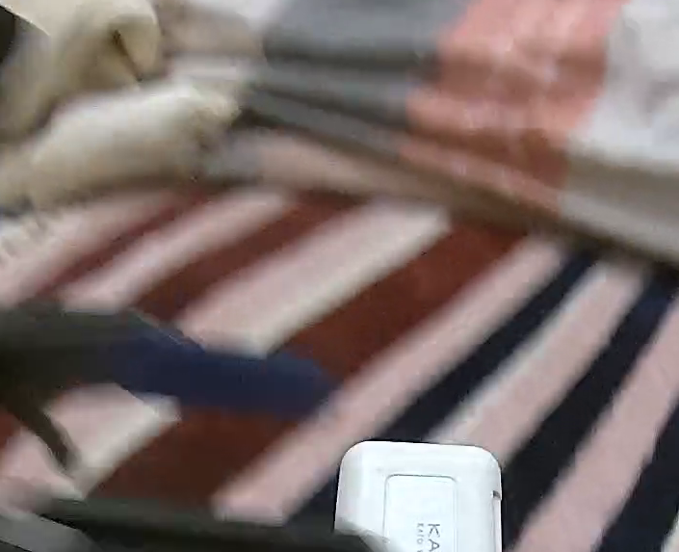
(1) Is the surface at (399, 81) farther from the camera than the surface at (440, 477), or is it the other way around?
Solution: The surface at (399, 81)
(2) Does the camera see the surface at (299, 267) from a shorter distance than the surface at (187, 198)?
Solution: Yep
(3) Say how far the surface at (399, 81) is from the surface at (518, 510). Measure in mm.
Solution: 425mm
